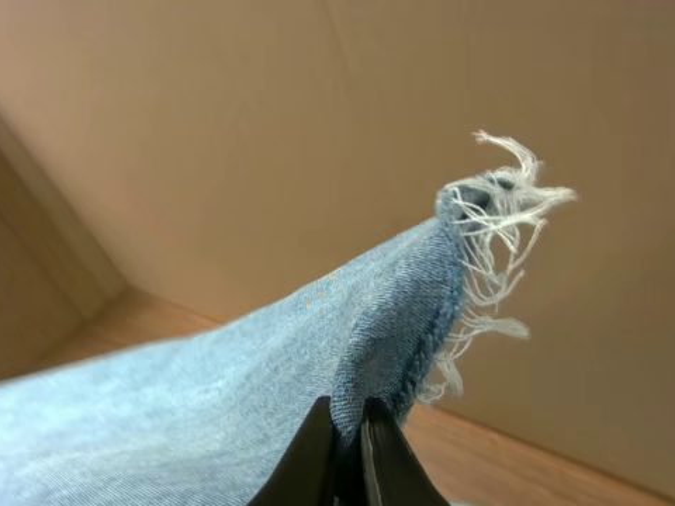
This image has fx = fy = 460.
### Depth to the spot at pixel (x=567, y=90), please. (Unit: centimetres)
About 19.6 centimetres.

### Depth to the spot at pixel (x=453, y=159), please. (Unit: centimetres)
About 26.1 centimetres.

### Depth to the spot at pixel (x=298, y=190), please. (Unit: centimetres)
About 37.6 centimetres.

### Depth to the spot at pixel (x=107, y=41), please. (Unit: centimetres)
About 40.0 centimetres.

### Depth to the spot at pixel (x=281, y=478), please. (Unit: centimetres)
About 6.1 centimetres.

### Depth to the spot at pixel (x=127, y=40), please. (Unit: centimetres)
About 38.0 centimetres.

